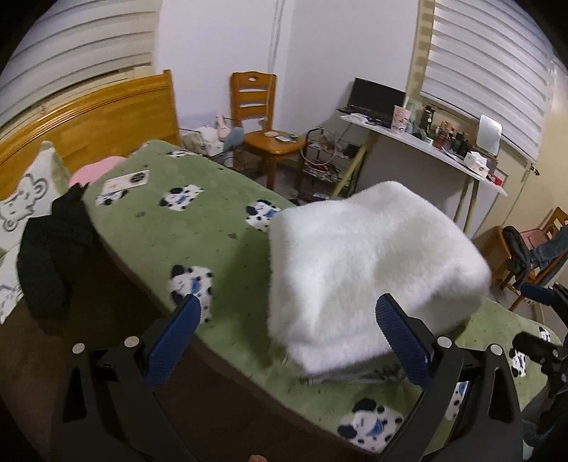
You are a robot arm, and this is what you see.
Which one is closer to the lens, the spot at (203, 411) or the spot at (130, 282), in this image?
The spot at (203, 411)
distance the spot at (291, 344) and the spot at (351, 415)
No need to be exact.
19 centimeters
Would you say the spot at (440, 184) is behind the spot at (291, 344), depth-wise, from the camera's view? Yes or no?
Yes
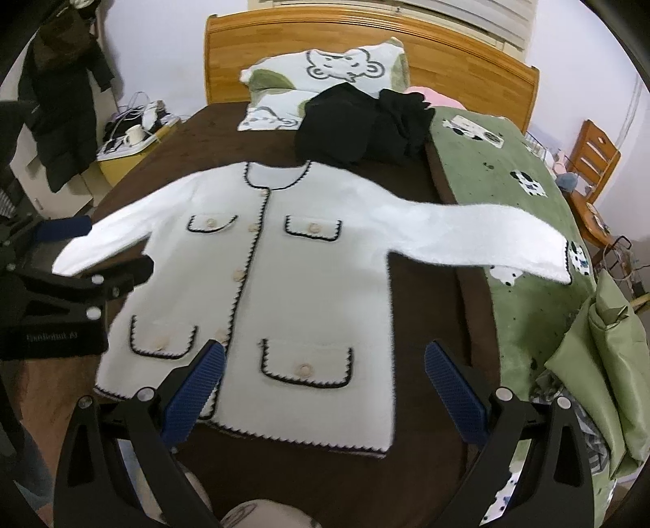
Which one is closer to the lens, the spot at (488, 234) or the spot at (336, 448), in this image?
The spot at (336, 448)
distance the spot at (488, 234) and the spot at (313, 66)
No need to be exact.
83 centimeters
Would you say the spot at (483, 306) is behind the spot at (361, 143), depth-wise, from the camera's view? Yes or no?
No
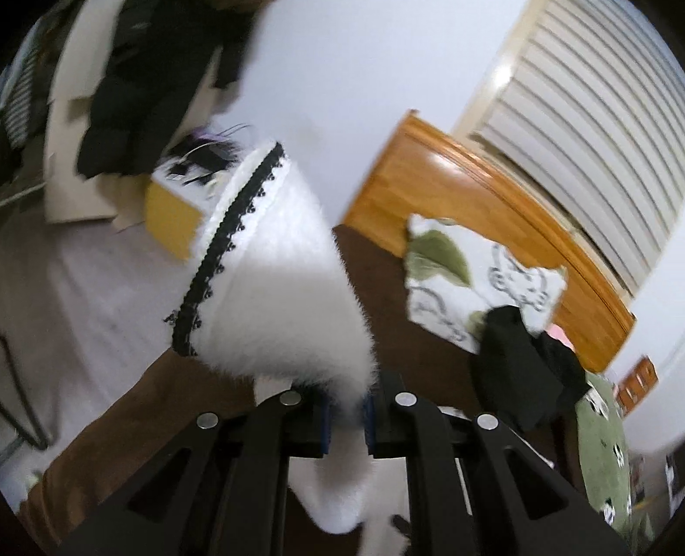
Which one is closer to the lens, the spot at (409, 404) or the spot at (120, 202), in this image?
The spot at (409, 404)
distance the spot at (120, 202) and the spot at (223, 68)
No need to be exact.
72 centimeters
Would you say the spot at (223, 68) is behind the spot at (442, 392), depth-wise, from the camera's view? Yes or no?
Yes
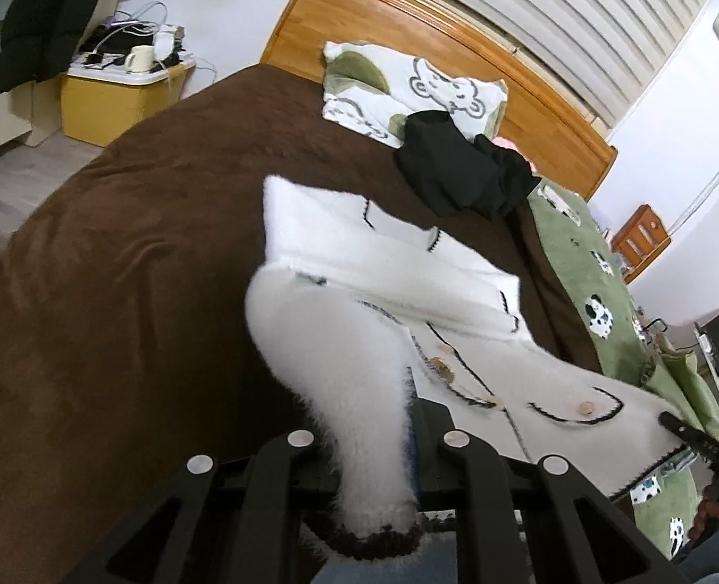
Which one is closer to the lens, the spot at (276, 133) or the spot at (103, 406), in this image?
The spot at (103, 406)
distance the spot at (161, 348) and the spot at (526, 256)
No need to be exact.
83 centimeters
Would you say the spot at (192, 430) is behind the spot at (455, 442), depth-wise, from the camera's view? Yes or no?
Yes
